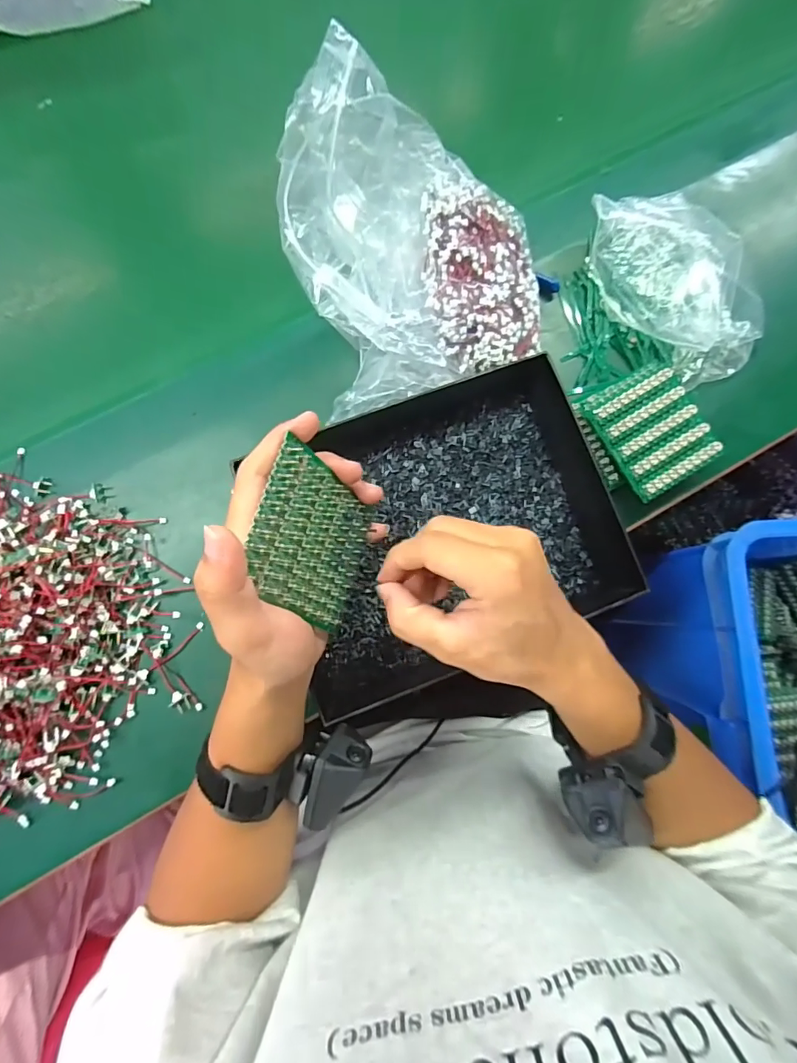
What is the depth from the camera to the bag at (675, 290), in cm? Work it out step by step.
Opposite edges: (686, 199), (686, 387)
Real size parallel to the image plane ≈ 15.8 cm
Size in pixels = 387 - 199 = 188 px
Focal length ≈ 480 px
Distance = focal length * real size / size in pixels = 480 * 15.8 / 188 = 40.3 cm
